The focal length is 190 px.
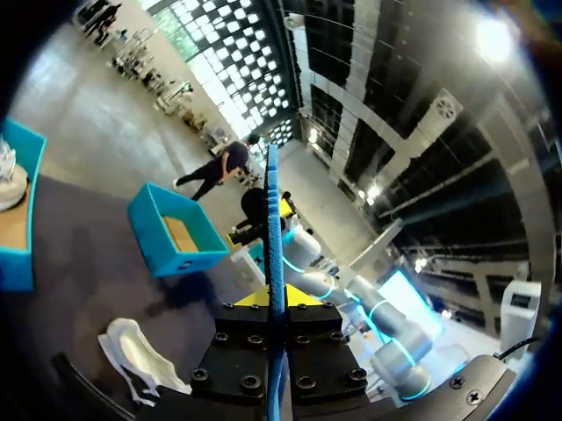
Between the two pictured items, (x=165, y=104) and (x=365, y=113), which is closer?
(x=365, y=113)

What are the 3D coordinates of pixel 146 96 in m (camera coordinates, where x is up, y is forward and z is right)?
(3.938, 3.985, -4.400)

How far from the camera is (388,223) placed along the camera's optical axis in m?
6.139

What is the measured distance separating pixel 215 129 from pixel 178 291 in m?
7.287

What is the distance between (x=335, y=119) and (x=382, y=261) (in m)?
5.485

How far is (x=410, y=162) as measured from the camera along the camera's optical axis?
12.166 feet

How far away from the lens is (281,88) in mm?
6224

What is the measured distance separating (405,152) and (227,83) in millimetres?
6142

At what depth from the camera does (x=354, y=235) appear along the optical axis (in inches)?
270.74

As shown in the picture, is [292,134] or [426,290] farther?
[292,134]

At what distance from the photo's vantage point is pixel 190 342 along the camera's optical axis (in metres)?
0.398

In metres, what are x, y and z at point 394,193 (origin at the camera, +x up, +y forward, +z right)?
(0.674, 4.981, 3.606)

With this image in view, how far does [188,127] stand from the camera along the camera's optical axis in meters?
5.964

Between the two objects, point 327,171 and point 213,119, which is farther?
point 327,171

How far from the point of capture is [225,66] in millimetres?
4741

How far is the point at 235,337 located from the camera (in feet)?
0.222

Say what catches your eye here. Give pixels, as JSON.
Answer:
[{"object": "insole", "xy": [273, 228]}, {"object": "shoe", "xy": [140, 351]}]

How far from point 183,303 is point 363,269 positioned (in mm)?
6967
